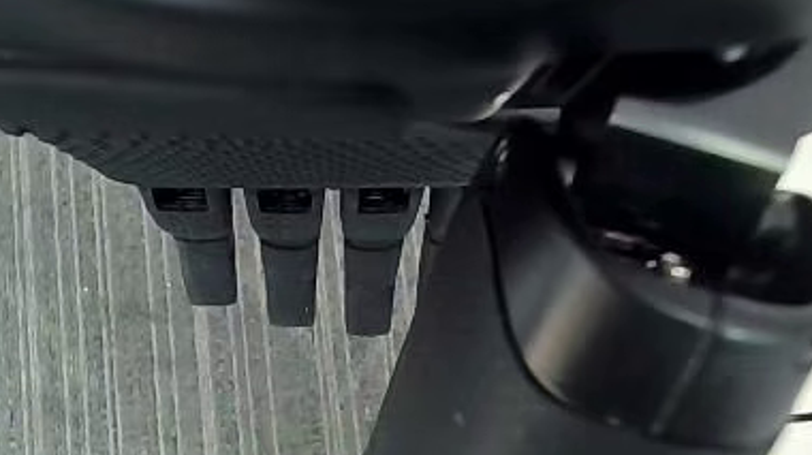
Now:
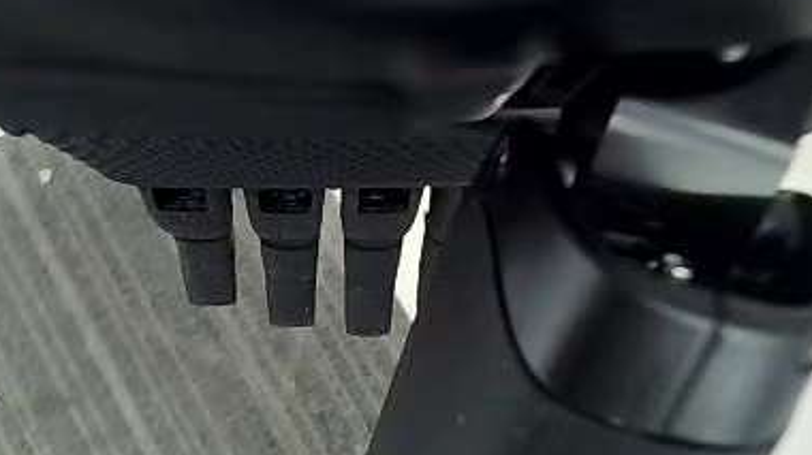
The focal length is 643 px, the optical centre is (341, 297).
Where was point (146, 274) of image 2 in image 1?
hidden
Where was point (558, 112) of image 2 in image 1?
on the gripper
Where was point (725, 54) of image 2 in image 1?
on the gripper
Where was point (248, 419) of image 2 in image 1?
[303, 400]
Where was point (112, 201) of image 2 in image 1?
hidden
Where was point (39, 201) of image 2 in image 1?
hidden
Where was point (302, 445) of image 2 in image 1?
[341, 444]
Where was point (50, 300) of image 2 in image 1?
hidden
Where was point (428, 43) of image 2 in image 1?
on the gripper
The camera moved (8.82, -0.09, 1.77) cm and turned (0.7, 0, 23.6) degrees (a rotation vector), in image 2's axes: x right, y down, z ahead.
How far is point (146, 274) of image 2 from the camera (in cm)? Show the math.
Match in image 1: hidden, so can't triangulate
Estimated depth: about 58.8 cm
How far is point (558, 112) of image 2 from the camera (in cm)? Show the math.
Match in image 1: it moves with the camera, so can't triangulate
Estimated depth: about 6.2 cm
